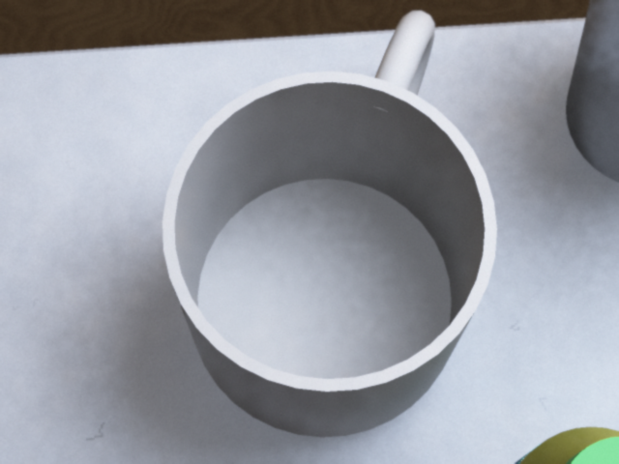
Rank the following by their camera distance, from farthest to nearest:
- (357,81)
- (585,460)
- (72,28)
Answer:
(72,28)
(357,81)
(585,460)

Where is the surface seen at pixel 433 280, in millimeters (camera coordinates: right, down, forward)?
(38, 15, 406)

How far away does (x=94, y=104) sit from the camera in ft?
1.398

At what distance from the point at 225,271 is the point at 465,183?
0.310ft

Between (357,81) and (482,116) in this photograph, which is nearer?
(357,81)

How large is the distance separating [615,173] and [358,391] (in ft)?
0.451

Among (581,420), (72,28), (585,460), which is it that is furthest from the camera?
(72,28)

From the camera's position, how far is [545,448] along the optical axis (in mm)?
321

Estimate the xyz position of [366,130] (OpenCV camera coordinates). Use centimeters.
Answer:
(1.6, -2.9, 36.9)

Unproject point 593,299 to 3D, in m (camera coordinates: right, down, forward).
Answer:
(0.088, 0.021, 0.408)

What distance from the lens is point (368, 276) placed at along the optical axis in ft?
1.331

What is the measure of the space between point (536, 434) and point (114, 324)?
133mm

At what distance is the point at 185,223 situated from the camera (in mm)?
352

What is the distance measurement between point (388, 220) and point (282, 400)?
0.090 metres

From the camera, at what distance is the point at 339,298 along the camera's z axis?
404 mm

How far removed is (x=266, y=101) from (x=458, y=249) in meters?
0.075

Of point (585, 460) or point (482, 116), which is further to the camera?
point (482, 116)

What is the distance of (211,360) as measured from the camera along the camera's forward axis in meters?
0.353

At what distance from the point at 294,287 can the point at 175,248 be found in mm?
83

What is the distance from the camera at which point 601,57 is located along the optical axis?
1.166 ft

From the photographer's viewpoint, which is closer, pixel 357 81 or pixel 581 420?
pixel 357 81

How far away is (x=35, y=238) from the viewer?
1.355 feet

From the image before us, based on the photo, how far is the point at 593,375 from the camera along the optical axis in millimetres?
401
